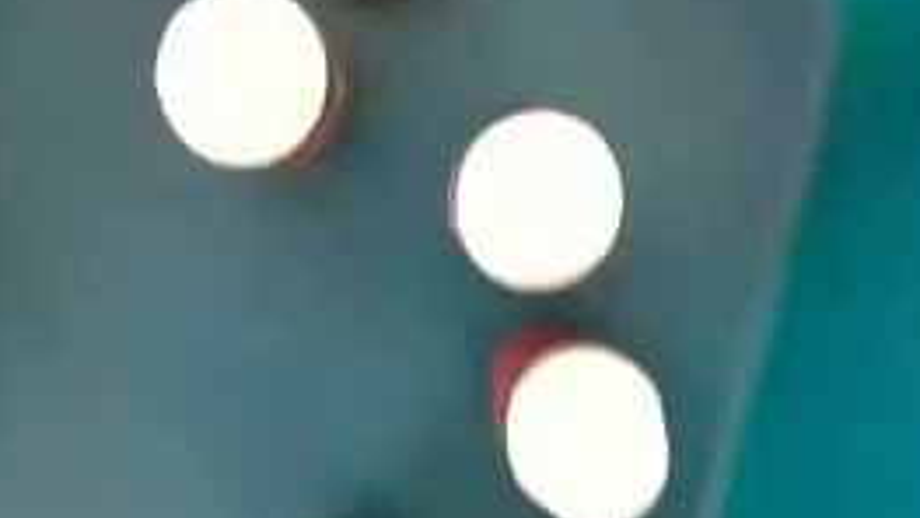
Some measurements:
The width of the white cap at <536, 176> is 1.8 centimeters.
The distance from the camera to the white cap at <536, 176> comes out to 11.9 centimeters.
